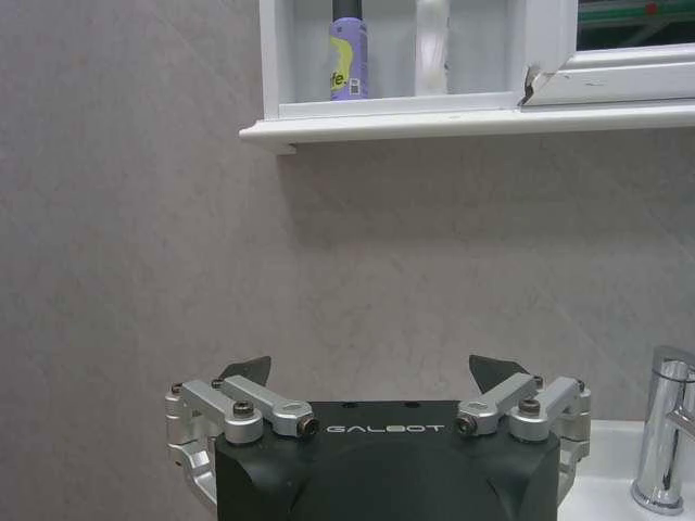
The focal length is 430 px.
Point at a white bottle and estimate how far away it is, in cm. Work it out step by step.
Location: (438, 73)
Opposite edges: (416, 47), (447, 47)
Size in the image = 447 - 416 = 31 px
True size ~ 3.3 cm
Depth = focal length * true size / size in the image = 430 * 3.3 / 31 = 45.8 cm
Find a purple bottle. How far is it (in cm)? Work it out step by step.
Location: (349, 29)
Opposite edges: (333, 50), (367, 50)
Size in the image = 367 - 333 = 34 px
True size ~ 3.9 cm
Depth = focal length * true size / size in the image = 430 * 3.9 / 34 = 49.3 cm
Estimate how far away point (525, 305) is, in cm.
55.2
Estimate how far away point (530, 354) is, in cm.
55.9
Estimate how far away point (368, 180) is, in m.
0.560
